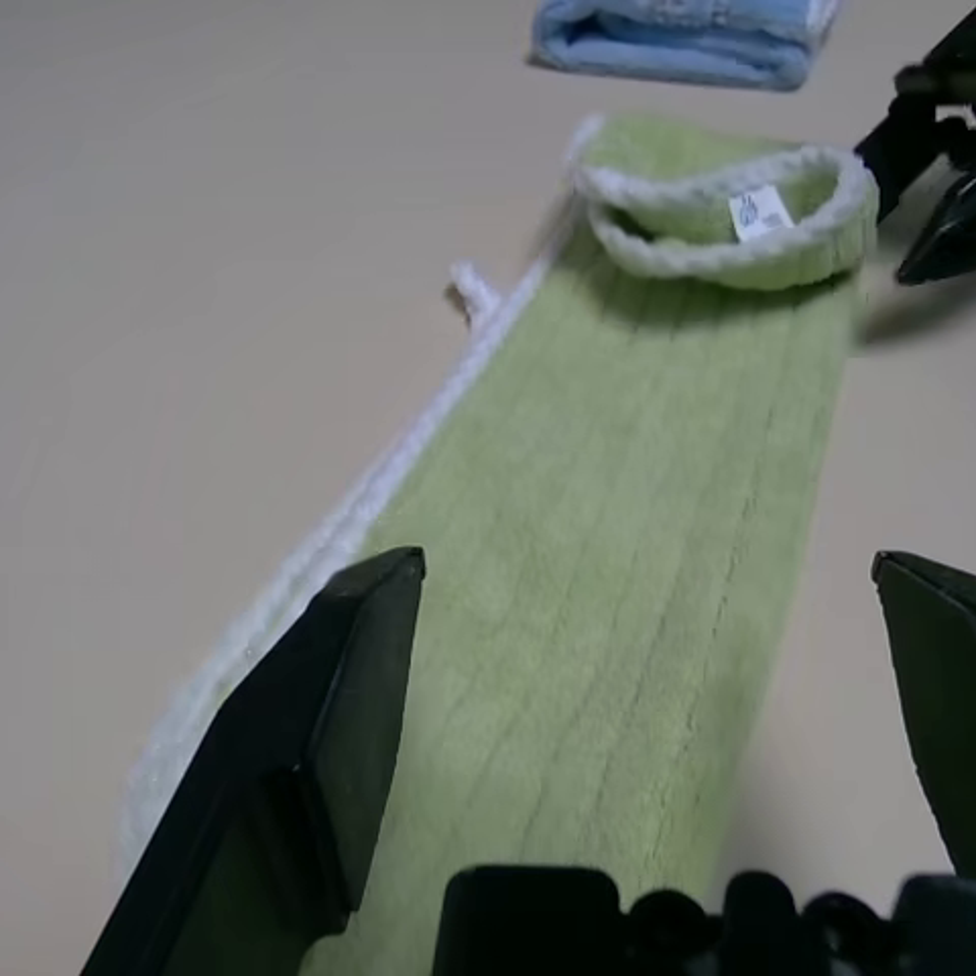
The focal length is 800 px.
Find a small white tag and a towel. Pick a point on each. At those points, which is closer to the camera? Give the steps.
Small white tag: at (761, 214), depth ~ 30.1 cm
Towel: at (702, 41), depth ~ 47.0 cm
Depths: 30.1 < 47.0
Answer: small white tag
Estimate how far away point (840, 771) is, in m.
0.19
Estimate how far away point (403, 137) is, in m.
0.44
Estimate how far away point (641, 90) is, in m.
0.47
